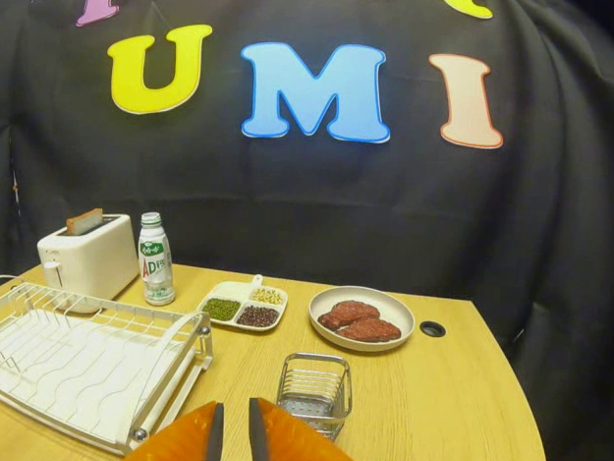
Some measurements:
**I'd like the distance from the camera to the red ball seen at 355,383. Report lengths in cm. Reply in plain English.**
I don't see any red ball in this image.

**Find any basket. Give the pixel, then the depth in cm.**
314,393, 35.0 centimeters

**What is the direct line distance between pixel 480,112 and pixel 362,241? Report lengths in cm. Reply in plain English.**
The segment joining pixel 480,112 and pixel 362,241 has a length of 50.2 centimeters.

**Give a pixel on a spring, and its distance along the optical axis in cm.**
This image doesn't seem to have a spring in it.

